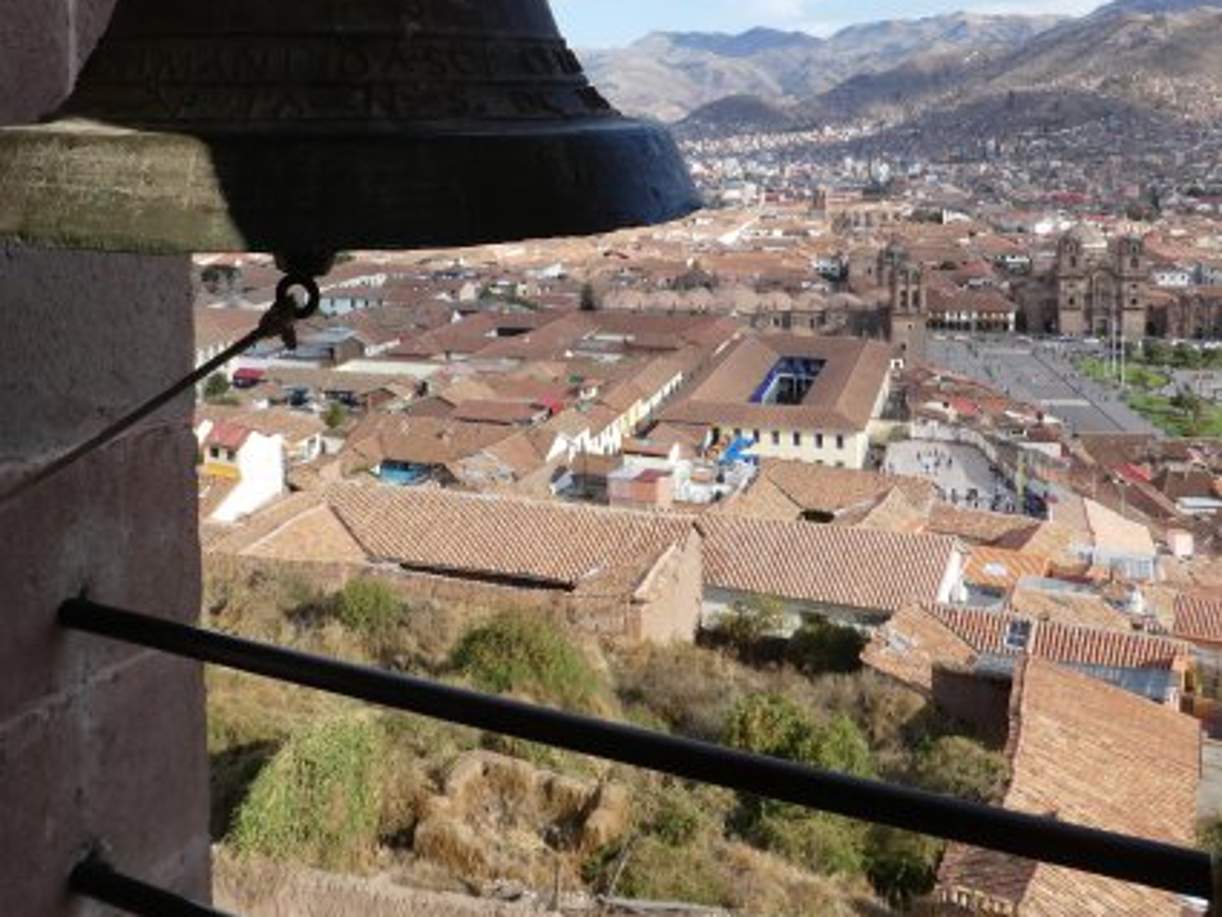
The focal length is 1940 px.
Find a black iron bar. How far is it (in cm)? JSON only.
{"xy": [671, 754], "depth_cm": 196.2}
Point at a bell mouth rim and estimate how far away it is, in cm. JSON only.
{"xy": [323, 182], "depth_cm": 190.7}
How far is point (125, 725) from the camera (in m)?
2.659
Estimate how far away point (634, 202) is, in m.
2.036
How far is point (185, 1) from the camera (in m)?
2.133
